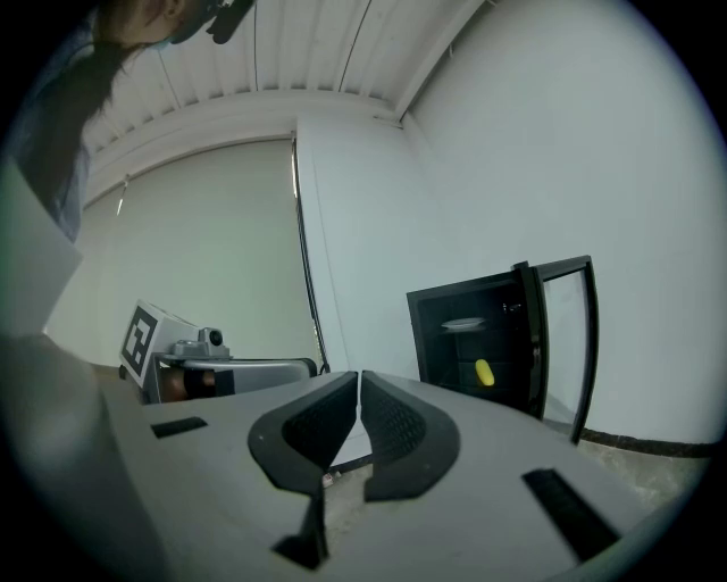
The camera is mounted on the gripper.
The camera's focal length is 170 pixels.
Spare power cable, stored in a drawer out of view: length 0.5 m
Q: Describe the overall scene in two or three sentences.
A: A fisheye view looks past a gripper with dark textured fingers toward a small black cabinet, its glass door open, in a plain white-walled room. Inside the cabinet are a pale plate-like item and a yellow elongated object. On the left there's a second device with a small camera and a black-and-white marker, and part of a person shows at the upper left.
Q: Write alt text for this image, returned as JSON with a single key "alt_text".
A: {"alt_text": "Fisheye gripper-camera view of an open black cabinet with a glass door against a white wall, with a second camera-equipped device on the left."}
Q: Are the camera and the corn near (x=483, y=372) separated by more than 10 in?
A: yep
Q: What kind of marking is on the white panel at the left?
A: It has a black-and-white square fiducial-style marker.
Q: Between the corn near (x=483, y=372) and point (x=435, y=154), how far is it? I need it in inches. Leave out the unit.
A: 60.4
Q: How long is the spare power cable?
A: 0.5 m
